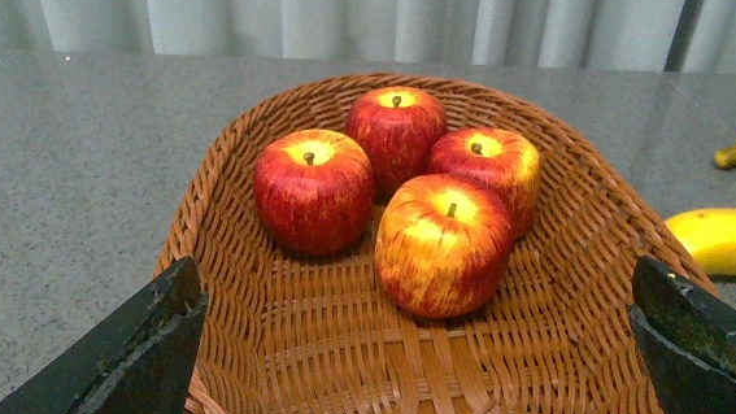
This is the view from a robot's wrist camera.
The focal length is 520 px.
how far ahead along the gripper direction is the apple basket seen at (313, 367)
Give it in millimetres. 84 mm.
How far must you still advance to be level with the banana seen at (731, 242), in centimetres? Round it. 17 cm.
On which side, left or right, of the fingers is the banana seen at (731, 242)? Right.
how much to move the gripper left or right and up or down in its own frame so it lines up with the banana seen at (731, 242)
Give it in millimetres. 219 mm right, 134 mm down.
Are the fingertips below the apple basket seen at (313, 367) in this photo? No.
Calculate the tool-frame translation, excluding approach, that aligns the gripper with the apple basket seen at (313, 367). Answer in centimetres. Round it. 3 cm left, 14 cm down.
